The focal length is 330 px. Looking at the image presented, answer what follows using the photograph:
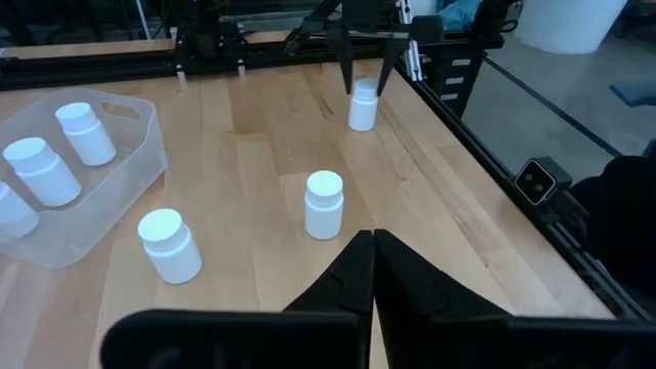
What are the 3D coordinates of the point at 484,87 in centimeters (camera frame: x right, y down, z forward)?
(113.4, -74.2, 243.9)

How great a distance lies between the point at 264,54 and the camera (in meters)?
0.635

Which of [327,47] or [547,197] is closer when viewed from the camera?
[547,197]

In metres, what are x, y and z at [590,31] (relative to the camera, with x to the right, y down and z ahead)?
(2.159, -1.301, 2.724)

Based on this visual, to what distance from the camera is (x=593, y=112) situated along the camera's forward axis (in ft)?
7.478

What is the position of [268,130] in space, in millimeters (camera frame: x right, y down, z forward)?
(-95, -86, 499)

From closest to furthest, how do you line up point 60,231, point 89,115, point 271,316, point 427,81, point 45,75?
point 271,316
point 60,231
point 89,115
point 45,75
point 427,81

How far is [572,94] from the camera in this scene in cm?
244.2

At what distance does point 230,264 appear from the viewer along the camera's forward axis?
338 mm

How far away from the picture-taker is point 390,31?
0.441 metres

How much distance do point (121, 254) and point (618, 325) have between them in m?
0.396

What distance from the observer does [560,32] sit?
278.7 cm

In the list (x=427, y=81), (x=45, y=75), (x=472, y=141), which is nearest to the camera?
(x=472, y=141)

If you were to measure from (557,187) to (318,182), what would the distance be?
10.83 inches

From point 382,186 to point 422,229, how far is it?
0.257ft

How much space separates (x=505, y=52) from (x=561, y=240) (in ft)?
10.247

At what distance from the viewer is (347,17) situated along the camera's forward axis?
0.428 metres

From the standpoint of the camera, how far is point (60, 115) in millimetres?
377

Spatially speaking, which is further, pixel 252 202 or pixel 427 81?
pixel 427 81

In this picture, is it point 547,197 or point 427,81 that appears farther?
point 427,81

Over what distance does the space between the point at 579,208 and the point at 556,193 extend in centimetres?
2.8

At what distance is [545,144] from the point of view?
198.5 centimetres

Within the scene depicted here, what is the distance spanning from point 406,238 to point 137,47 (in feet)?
2.138
